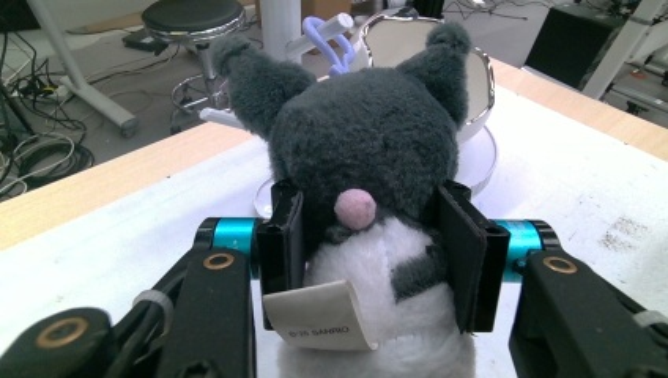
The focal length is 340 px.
- depth from camera for the point at (x=128, y=120)
- 1.267 metres
- Which is closer: the point at (x=59, y=125), the point at (x=348, y=172)?
- the point at (x=348, y=172)
- Kindly provide the distance between the point at (x=601, y=226) and the point at (x=59, y=125).
- 1.647 metres
- If I drew a straight line from the point at (x=128, y=120) to the point at (x=298, y=188), how long would it be?
- 1.422 metres
- Estimate the distance between the camera and the point at (x=601, y=226).
- 0.284 metres
- Work out which of the point at (x=385, y=323) and the point at (x=152, y=44) is closer to the camera.
- the point at (x=385, y=323)
